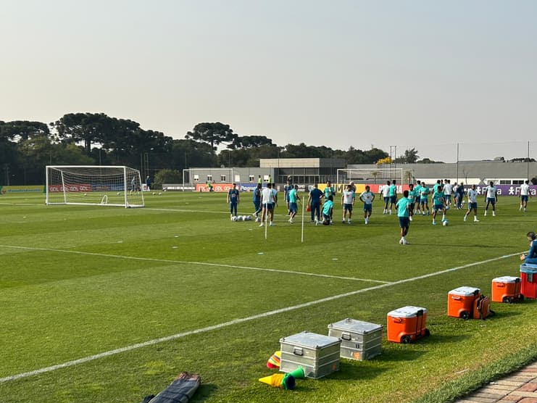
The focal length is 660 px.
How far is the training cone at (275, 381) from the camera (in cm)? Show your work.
Edges: (259, 379), (295, 385)
Physical span ≈ 39.4 cm
Apparent span = √((295 − 259)² + (385 − 379)²) = 36 px
Depth = focal length × physical span / apparent span = 660 × 39.4 / 36 = 722.3 cm
